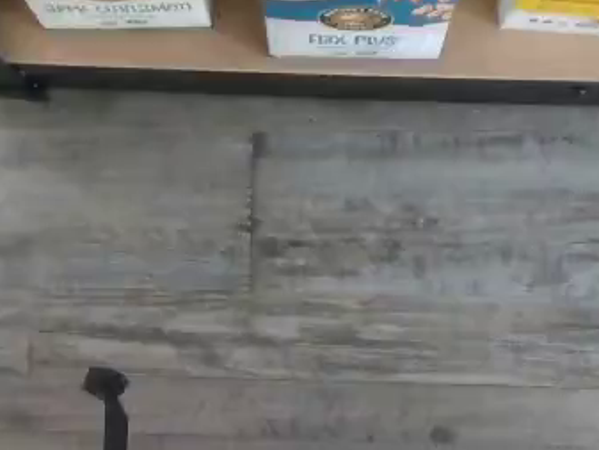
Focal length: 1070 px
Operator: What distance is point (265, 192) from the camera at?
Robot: 0.871 m.
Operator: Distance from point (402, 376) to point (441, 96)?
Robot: 0.223 m.
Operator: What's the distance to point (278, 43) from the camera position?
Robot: 0.771 m.
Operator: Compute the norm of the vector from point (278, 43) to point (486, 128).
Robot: 0.201 m.
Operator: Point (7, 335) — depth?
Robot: 0.863 m.
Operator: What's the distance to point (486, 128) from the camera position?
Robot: 0.873 m.
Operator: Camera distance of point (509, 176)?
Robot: 0.867 m.
